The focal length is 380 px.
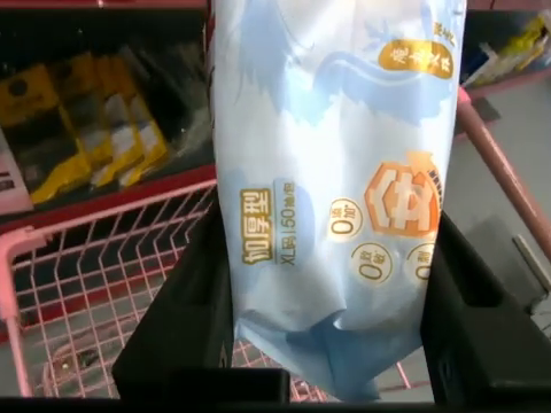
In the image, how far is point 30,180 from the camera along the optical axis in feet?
1.843

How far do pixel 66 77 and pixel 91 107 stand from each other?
2.63 inches

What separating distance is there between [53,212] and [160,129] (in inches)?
9.02

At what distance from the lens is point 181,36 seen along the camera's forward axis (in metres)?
0.769

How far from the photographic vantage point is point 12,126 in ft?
1.909

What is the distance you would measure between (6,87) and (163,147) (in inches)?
9.80

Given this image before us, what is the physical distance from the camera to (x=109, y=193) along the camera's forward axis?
618 millimetres

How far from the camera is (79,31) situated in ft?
2.103

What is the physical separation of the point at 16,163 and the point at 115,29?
0.292 m

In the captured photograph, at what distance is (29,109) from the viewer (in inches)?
23.67

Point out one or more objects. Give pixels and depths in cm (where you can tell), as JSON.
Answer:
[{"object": "pink cart", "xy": [10, 248], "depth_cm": 34.9}, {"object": "soft pale-blue pack", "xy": [333, 172]}]

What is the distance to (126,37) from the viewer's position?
2.283 ft

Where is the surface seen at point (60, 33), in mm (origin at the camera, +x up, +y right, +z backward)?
(281, -350, -622)

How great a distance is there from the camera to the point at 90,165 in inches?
23.81

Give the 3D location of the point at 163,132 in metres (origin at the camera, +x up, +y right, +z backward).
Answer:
(0.135, -0.205, -0.695)
